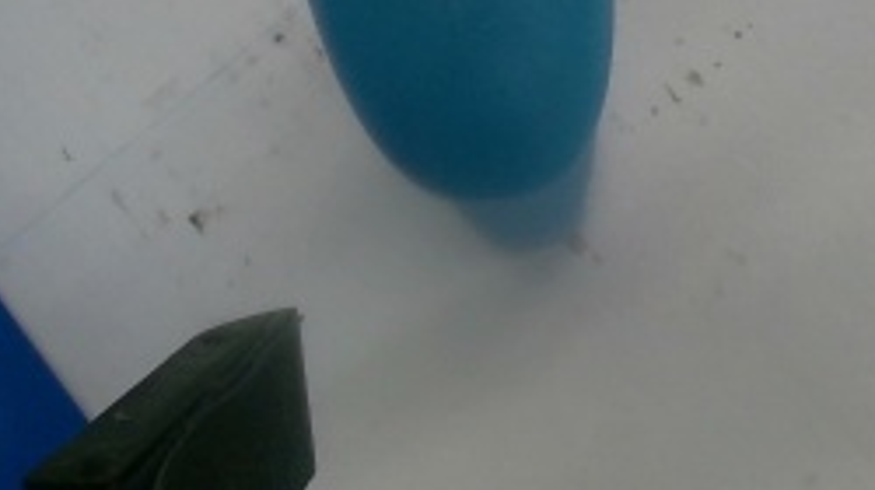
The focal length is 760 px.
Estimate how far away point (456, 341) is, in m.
0.286
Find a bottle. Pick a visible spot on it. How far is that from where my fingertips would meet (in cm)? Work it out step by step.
Where the fingertips would meet: pixel (611, 345), depth ≈ 11.4 cm
Bottle: pixel (470, 47), depth ≈ 11.8 cm
Ahead = object depth - fingertip depth = 11.8 - 11.4 = 0.4 cm
Right of the fingertips ≈ -2.1 cm
Down from the fingertips ≈ -4.6 cm
Total distance = √(ahead² + right² + down²) = √(0.4² + (-2.1)² + (-4.6)²) = 5.1 cm
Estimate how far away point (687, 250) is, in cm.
28.4
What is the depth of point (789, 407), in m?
0.283
